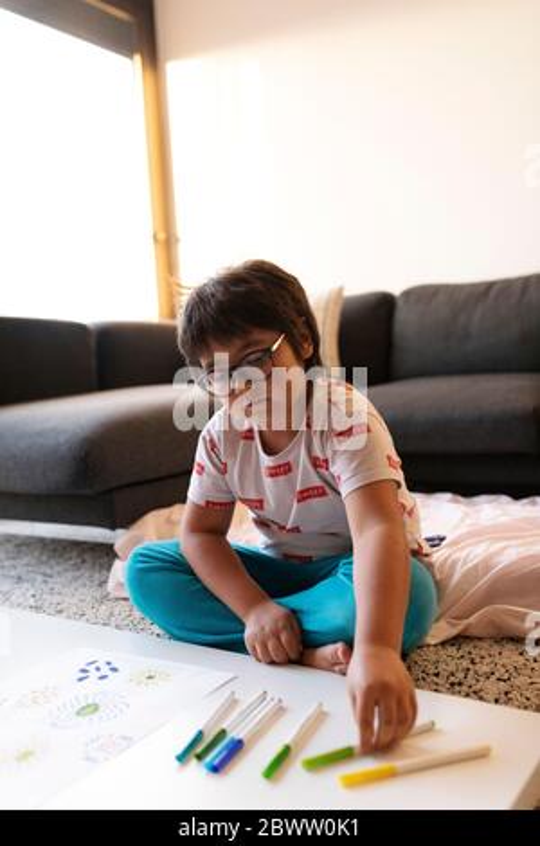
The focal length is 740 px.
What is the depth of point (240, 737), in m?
0.62
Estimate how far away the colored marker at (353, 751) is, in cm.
59.3
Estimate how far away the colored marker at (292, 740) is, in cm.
61.8
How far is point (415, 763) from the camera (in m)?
0.58
